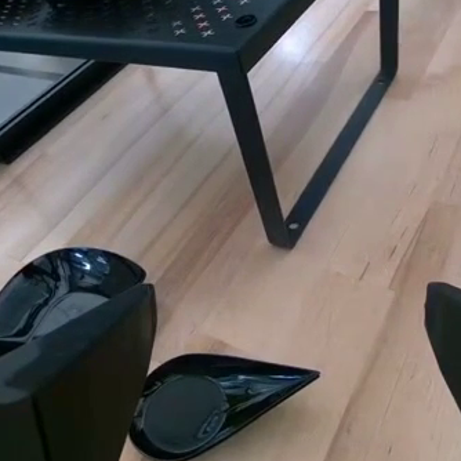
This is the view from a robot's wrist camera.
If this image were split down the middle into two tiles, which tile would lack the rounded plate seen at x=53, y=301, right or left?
right

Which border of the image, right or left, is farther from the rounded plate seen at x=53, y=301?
right

